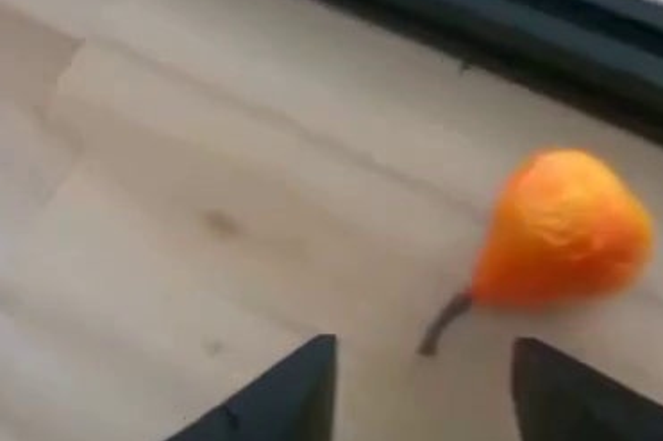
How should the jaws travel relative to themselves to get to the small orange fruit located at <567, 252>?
Right 2.4 cm, up 1.9 cm, forward 0.5 cm
